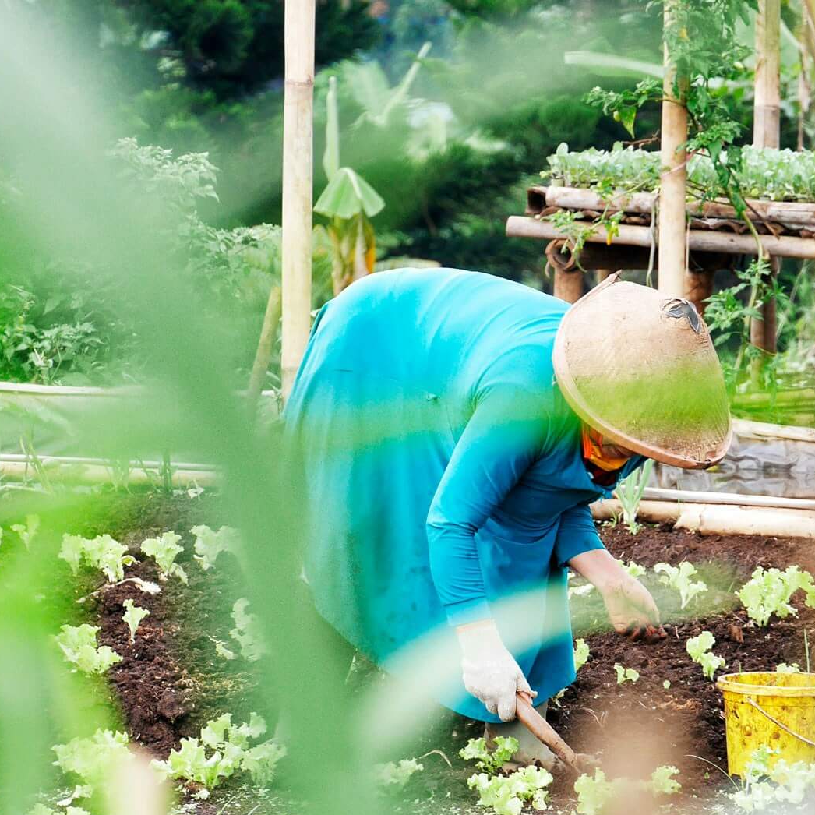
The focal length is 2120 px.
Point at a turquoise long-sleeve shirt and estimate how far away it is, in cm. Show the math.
Position in the image: (442, 466)
Opposite edges: (411, 271), (481, 719)
Span in the image = sqrt((481 - 411)^2 + (719 - 271)^2) = 453 px
Actual span ≈ 86.4 cm
Distance = focal length * actual span / span in the image = 2120 * 86.4 / 453 = 404.3 cm
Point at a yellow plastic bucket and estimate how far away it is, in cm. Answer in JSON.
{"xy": [783, 717], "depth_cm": 424.0}
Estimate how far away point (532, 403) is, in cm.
382.7
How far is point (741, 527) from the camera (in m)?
5.646
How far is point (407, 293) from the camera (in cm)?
411.0
